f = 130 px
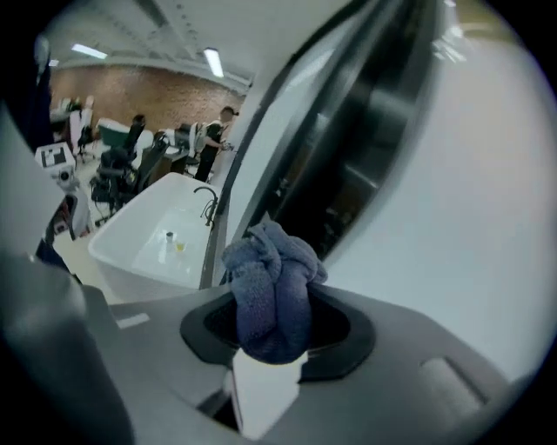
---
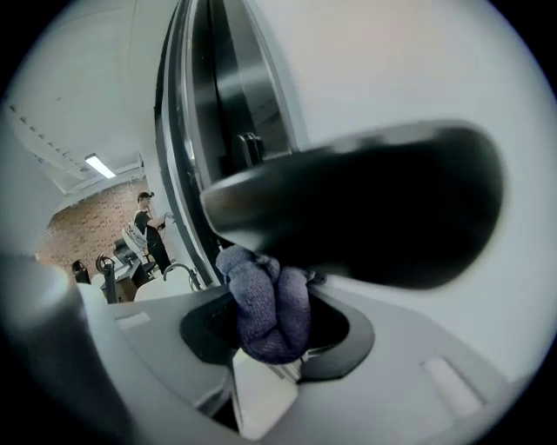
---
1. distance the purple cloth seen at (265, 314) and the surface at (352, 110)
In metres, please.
0.14
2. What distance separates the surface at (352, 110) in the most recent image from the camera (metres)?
0.06
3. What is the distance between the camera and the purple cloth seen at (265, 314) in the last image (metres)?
0.07
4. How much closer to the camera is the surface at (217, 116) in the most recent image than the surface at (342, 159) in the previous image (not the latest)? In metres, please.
0.04
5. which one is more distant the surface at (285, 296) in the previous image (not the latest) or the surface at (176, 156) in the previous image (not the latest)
surface at (176, 156) in the previous image (not the latest)
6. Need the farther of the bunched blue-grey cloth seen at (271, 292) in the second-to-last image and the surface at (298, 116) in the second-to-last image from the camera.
surface at (298, 116) in the second-to-last image
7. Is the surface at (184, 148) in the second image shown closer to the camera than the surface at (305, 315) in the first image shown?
No.
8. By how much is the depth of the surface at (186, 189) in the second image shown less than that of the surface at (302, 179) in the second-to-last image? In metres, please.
0.03
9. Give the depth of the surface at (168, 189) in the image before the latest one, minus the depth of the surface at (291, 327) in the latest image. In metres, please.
1.22
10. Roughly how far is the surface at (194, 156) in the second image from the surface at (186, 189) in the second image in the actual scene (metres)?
0.05
